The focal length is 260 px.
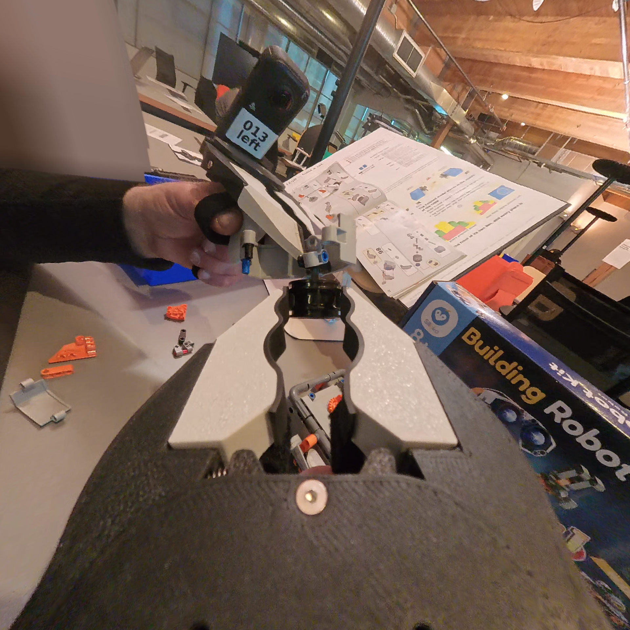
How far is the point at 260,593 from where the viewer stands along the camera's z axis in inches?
1.53

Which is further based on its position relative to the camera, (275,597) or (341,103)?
(341,103)

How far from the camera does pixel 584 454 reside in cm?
22.8

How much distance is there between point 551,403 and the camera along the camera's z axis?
0.803ft

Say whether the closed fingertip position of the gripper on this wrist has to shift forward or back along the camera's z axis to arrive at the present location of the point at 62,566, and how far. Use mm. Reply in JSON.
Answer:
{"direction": "back", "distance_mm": 108}

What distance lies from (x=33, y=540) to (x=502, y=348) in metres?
0.421

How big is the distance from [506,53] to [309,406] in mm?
5887

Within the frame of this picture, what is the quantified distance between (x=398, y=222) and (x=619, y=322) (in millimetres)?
1077

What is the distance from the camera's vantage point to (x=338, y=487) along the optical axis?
5.1 cm

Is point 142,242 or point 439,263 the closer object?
point 142,242

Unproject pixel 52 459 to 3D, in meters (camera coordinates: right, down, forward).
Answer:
(-0.222, 0.123, 0.224)

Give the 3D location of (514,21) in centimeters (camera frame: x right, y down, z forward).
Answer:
(274.8, -404.0, 363.8)

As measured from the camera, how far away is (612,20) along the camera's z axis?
2.975 m

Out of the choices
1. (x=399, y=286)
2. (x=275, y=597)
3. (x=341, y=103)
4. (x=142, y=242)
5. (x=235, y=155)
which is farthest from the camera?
(x=341, y=103)

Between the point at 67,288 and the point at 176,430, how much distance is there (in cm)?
42.6

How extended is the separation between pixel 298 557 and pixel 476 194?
535 mm

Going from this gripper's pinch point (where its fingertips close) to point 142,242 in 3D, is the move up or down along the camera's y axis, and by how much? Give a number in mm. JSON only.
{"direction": "up", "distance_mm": 57}

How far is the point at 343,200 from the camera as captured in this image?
0.499 meters

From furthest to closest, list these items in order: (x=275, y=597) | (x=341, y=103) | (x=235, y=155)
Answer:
1. (x=341, y=103)
2. (x=235, y=155)
3. (x=275, y=597)

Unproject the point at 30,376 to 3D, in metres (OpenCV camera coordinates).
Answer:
(-0.283, 0.061, 0.262)

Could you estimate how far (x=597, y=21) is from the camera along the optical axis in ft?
10.101

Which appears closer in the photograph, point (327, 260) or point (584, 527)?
point (327, 260)

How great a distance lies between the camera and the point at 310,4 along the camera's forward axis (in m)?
4.172

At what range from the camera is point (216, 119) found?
308.1cm

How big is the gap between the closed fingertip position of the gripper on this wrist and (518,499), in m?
0.119

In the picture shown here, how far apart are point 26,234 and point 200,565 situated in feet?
1.212

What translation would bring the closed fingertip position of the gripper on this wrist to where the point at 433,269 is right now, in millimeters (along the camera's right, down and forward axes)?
(168, -50, 224)
